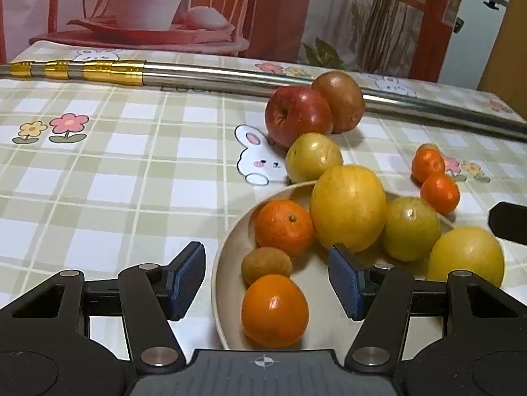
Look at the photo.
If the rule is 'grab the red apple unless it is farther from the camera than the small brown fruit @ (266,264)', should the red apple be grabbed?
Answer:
no
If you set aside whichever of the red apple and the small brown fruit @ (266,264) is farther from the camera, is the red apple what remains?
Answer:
no
